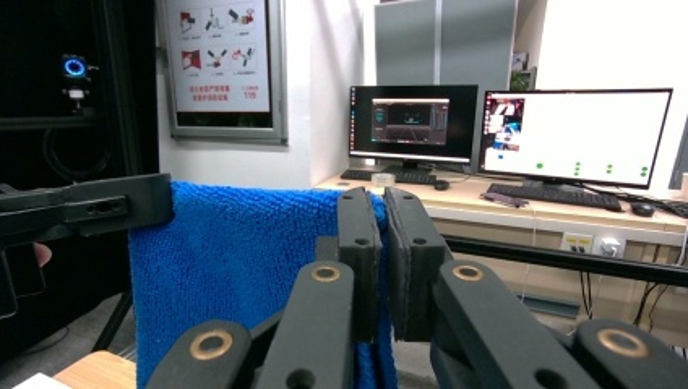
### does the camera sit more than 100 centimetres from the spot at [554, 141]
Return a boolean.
true

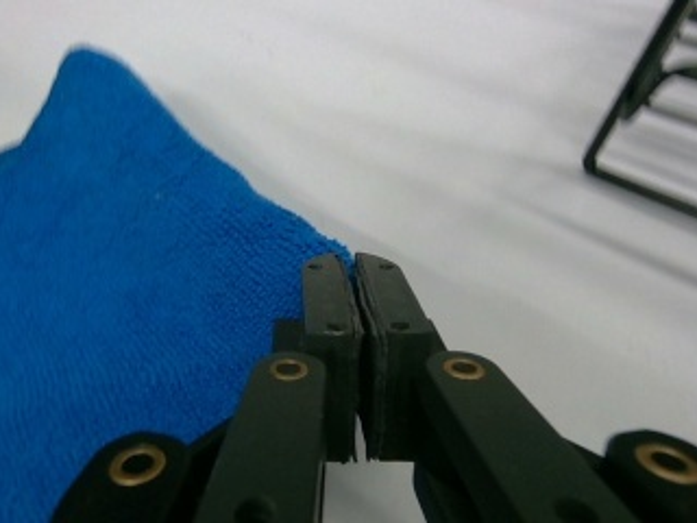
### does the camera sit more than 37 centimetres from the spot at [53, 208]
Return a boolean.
false

